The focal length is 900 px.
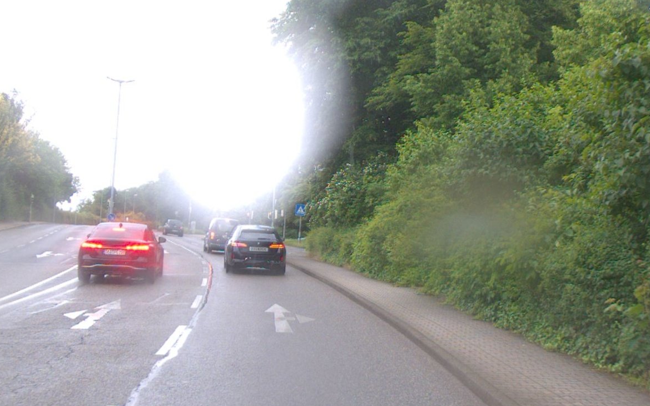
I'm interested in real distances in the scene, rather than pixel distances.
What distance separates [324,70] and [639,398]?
33168 mm

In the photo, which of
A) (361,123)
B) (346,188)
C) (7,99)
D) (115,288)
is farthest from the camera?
(7,99)

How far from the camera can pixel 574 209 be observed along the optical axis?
12.9 meters

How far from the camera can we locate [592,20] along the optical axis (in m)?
23.2

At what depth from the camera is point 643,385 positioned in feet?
27.1

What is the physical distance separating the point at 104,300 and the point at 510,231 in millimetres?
8267

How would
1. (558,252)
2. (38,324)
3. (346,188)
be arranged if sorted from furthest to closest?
(346,188) > (38,324) > (558,252)

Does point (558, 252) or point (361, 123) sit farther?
point (361, 123)

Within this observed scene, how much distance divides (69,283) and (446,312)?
999cm

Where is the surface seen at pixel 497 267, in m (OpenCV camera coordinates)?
(2.80, 1.00, 14.48)

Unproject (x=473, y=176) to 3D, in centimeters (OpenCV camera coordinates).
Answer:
(261, -44, 1566)

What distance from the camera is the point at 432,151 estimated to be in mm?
29319

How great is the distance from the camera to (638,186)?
9703 mm

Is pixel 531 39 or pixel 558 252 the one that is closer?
pixel 558 252

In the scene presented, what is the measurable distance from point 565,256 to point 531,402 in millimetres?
4530

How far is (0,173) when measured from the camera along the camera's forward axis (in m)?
74.9

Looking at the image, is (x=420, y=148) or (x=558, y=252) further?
(x=420, y=148)

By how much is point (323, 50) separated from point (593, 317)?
3537cm

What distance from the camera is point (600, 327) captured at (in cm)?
1014

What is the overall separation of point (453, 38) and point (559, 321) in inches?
859

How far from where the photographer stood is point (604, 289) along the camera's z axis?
396 inches

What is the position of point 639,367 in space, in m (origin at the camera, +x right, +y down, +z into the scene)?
(3.25, 1.62, 9.10)

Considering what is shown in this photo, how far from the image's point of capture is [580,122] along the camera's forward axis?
45.4 feet
